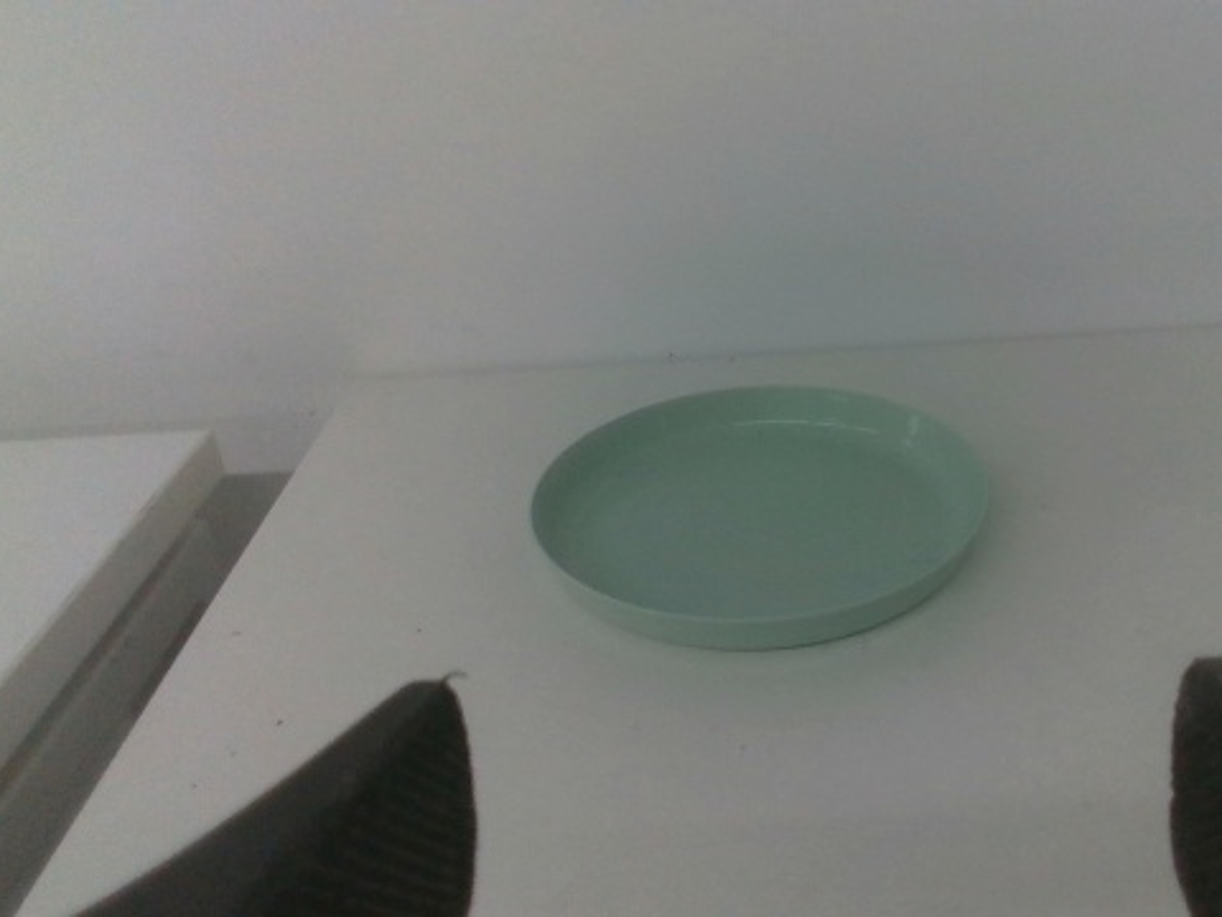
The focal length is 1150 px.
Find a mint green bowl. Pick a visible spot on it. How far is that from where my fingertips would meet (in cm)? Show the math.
Where the fingertips would meet: at (820, 759), depth ≈ 11.9 cm
Mint green bowl: at (759, 513), depth ≈ 48.3 cm
Ahead = object depth − fingertip depth = 48.3 − 11.9 = 36.4 cm
Right of the fingertips ≈ -1.3 cm
Down from the fingertips ≈ -0.8 cm
Total distance = √(ahead² + right² + down²) = √(36.4² + (-1.3)² + (-0.8)²) = 36.4 cm
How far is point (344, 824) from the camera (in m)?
0.090
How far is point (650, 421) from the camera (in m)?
0.531
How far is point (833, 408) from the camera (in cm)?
53.8
